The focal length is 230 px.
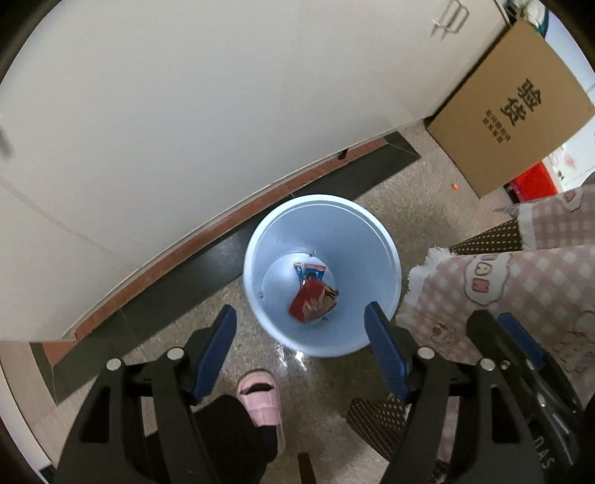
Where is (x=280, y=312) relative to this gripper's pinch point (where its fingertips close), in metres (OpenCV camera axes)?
(-0.042, 0.117, 0.398)

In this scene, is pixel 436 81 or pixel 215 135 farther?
pixel 436 81

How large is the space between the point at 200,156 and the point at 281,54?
191 millimetres

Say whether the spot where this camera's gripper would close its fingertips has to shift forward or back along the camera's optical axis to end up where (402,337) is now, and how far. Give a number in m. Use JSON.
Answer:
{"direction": "back", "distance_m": 0.047}

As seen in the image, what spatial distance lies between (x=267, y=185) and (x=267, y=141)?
0.589ft

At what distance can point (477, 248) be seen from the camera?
1.083 feet

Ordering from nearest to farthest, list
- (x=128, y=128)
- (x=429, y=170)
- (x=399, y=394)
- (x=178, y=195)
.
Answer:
(x=399, y=394), (x=128, y=128), (x=178, y=195), (x=429, y=170)

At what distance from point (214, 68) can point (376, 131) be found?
63.4 centimetres

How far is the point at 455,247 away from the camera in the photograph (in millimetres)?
403

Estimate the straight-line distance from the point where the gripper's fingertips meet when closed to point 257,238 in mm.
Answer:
209

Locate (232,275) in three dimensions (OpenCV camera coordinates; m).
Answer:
(-0.168, 0.069, 0.562)

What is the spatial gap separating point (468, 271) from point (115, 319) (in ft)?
2.51

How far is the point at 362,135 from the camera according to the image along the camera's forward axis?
0.64 meters

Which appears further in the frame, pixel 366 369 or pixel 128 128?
pixel 366 369

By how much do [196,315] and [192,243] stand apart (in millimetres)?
187

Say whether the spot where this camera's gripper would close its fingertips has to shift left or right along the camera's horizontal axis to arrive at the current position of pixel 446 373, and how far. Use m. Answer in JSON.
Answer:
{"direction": "right", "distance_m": 0.053}

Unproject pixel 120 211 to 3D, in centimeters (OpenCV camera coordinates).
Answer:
(-27.0, -5.6, 26.4)

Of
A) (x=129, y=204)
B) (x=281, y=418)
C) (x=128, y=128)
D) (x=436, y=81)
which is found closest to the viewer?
(x=128, y=128)

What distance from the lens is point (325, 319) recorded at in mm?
536

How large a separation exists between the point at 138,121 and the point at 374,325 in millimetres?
285

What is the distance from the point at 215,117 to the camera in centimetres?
25.6

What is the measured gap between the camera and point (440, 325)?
0.27 metres

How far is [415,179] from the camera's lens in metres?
0.77

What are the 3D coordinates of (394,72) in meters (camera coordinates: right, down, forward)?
(0.218, -0.403, 0.371)

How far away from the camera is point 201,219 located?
1.564 ft

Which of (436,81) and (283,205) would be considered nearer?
(283,205)

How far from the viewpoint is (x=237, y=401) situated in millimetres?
399
